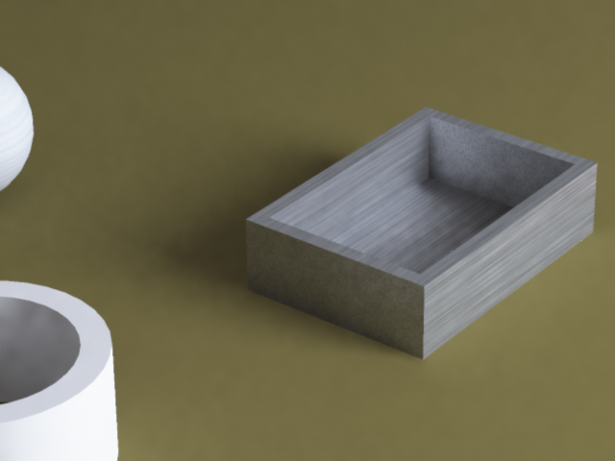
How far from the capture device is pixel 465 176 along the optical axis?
1.04 meters

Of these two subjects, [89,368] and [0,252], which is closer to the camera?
[89,368]

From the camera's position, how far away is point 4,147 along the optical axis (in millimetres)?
1016

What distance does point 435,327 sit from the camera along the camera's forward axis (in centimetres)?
93.4

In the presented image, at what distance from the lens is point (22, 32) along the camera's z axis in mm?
1206

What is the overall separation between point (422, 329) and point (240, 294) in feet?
0.30

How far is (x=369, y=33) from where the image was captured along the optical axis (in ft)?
3.94

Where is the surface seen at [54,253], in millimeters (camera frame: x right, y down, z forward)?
(-109, 10, 1009)

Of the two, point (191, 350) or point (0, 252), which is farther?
point (0, 252)

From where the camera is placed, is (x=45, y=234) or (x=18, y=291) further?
(x=45, y=234)

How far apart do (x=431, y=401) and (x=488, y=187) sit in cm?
16.1

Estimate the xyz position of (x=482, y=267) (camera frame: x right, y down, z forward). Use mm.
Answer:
(71, 15, 950)

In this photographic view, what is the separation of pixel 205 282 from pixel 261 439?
118 mm

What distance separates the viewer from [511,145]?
1.02m

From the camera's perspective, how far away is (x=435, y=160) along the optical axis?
1052 mm

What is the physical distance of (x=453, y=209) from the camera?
1.03 metres

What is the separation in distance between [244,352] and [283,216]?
6.7 cm
